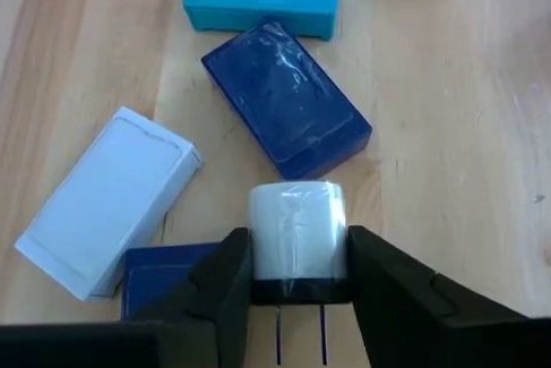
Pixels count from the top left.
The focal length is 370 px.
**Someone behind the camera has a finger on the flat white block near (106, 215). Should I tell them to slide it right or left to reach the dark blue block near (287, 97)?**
right

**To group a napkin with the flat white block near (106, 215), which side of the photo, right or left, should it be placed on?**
left

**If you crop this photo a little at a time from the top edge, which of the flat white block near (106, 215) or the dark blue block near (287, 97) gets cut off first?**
the dark blue block

